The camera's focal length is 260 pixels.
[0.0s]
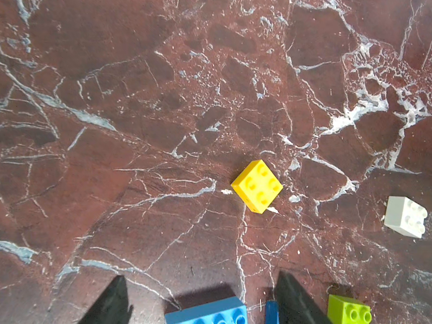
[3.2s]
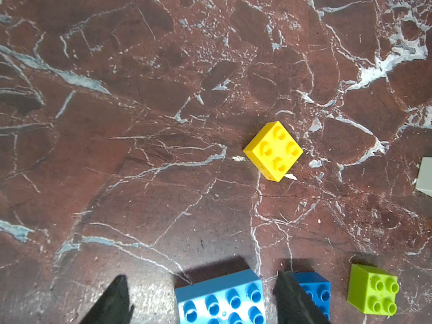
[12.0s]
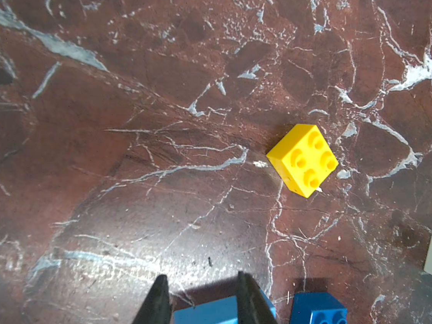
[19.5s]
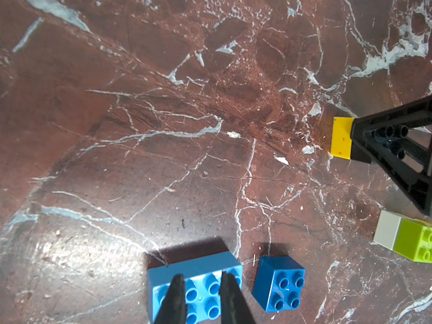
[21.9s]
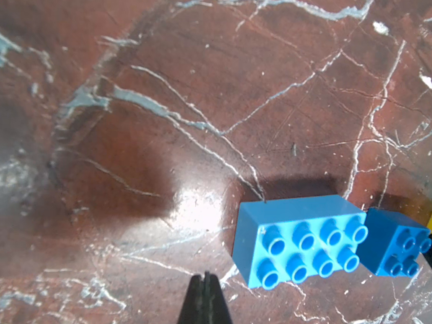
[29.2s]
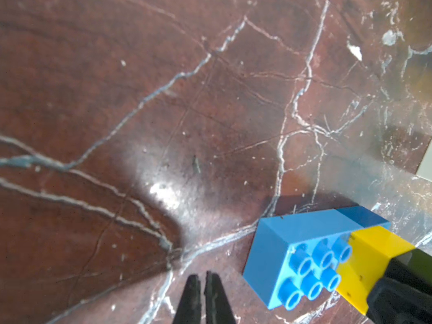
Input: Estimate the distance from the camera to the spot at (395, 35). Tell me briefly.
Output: About 13.3 centimetres from the camera.
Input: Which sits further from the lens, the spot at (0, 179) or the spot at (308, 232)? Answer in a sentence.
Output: The spot at (308, 232) is farther.
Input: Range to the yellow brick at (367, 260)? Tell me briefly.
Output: Approximately 14.9 centimetres.
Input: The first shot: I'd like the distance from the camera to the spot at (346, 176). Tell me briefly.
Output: Roughly 29.1 centimetres.
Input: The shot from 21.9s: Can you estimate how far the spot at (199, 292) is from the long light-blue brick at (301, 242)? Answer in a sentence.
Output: It's about 5.6 centimetres.
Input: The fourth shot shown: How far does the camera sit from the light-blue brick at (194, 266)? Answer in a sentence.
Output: That's 18.3 centimetres.
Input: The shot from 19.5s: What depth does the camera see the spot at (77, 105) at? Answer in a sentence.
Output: It's 14.0 centimetres away.
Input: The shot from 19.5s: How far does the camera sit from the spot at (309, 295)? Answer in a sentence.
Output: I'd estimate 25.6 centimetres.
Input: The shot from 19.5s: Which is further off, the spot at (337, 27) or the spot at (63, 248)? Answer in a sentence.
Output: The spot at (337, 27) is deeper.
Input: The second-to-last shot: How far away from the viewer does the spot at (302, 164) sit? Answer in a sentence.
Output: The depth is 13.7 centimetres.
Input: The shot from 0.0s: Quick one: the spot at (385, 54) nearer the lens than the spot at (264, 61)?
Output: no
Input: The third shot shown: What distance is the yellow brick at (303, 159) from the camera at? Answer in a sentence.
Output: Its depth is about 16.2 centimetres.
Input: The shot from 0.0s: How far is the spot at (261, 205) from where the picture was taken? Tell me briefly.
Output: Roughly 22.9 centimetres from the viewpoint.
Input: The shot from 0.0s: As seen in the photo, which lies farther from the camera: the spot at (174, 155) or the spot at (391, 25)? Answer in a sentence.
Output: That's the spot at (391, 25).
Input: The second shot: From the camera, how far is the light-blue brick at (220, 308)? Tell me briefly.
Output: About 18.8 centimetres from the camera.
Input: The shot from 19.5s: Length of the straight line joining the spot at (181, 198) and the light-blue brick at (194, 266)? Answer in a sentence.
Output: I get 4.5 centimetres.
